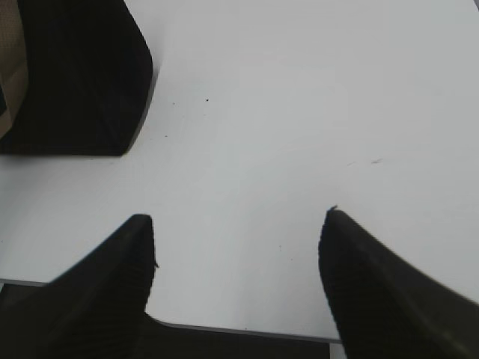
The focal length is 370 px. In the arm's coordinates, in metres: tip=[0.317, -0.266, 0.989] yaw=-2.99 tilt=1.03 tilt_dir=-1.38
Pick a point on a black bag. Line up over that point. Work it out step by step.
Black bag: pixel (75, 75)
Spot straight below the gripper: (254, 348)
Offset right in the picture ≈ -0.150 m
Offset up in the picture ≈ 0.213 m
Picture right, in the arm's axes = (cos(yaw), sin(yaw)) = (cos(-2.99), sin(-2.99)) = (-0.989, -0.151)
Picture up, in the arm's axes = (-sin(yaw), cos(yaw)) = (0.151, -0.989)
Move = offset right × picture right + offset up × picture up = -0.150 × (-0.989, -0.151) + 0.213 × (0.151, -0.989) = (0.181, -0.188) m
Target = tip + move = (0.317, -0.266) + (0.181, -0.188) = (0.498, -0.454) m
Length of the move = √(0.181² + (-0.188)²) = 0.261 m
Lined up before the move (within 0.02 m)? 0.261 ≥ 0.02, so no
